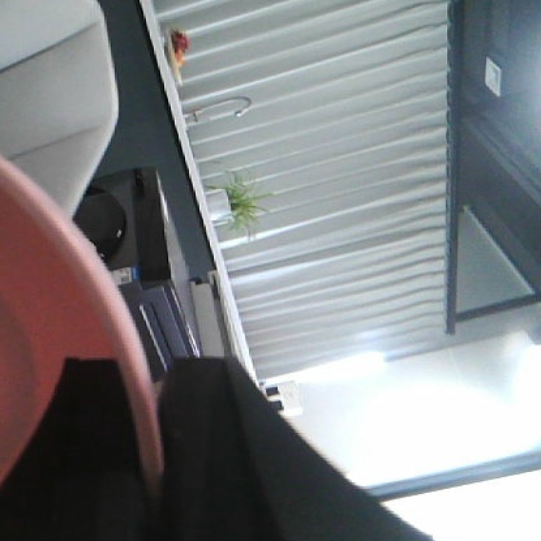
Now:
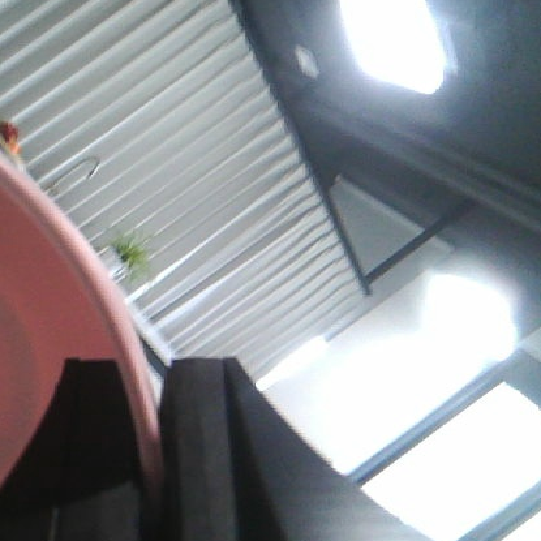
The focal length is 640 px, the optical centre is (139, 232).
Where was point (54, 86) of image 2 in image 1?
[238, 11]
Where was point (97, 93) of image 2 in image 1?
[276, 33]
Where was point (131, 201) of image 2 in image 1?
[262, 151]
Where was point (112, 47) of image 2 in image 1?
out of view
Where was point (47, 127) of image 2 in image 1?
[215, 49]
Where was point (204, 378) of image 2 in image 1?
on the gripper
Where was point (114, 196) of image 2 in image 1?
[249, 140]
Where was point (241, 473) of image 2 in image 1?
on the gripper
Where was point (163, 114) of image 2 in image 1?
[331, 78]
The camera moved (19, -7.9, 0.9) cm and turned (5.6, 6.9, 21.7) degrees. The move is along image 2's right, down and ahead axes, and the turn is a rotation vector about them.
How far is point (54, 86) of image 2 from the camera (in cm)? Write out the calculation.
Same point in image 1: (238, 11)
Lens distortion: small
With the camera's turn undone = (238, 11) rotated by (-5.6, -6.9, -21.7) degrees = (86, 72)
Shift in x = 86 - 54 = 32 px
Pixels from centre = 86 - 139 = -53 px
Depth = (focal length · move right - pixels from centre · move ahead) / shift = (640 · 19 - (-53) · 0.9) / 32 = (12160 - (-47.7)) / 32 = 12207.7 / 32 = 381.5 cm
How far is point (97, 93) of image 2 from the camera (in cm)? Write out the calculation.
Same point in image 1: (276, 33)
Lens distortion: small
With the camera's turn undone = (276, 33) rotated by (-5.6, -6.9, -21.7) degrees = (128, 80)
Shift in x = 128 - 97 = 31 px
Pixels from centre = 128 - 139 = -11 px
Depth = (focal length · move right - pixels from centre · move ahead) / shift = (640 · 19 - (-11) · 0.9) / 31 = (12160 - (-9.9)) / 31 = 12169.9 / 31 = 392.6 cm
